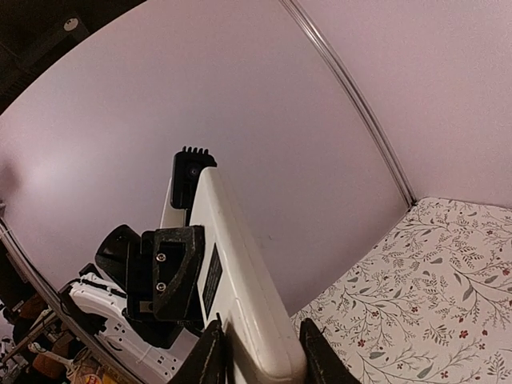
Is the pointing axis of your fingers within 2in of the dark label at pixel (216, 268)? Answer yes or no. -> Yes
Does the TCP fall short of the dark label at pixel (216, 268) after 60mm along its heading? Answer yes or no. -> No
